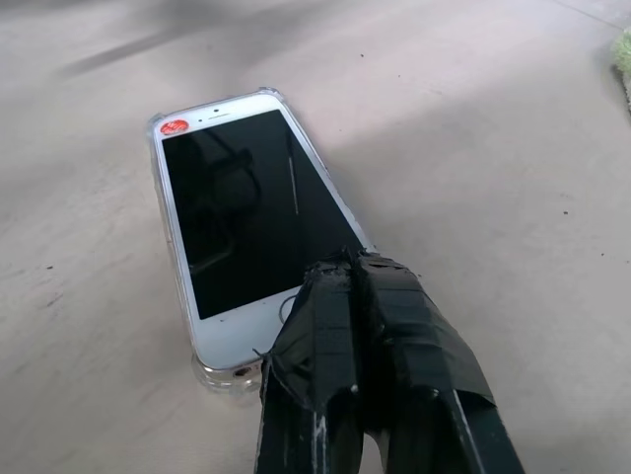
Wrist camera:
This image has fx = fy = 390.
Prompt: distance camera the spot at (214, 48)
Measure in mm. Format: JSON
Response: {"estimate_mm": 200}

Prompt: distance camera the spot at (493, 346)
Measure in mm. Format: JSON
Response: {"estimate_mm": 104}

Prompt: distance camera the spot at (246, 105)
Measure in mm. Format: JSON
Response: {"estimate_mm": 163}

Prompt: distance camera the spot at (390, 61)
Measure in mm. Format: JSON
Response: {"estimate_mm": 187}

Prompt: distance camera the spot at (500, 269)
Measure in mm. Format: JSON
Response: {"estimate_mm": 118}

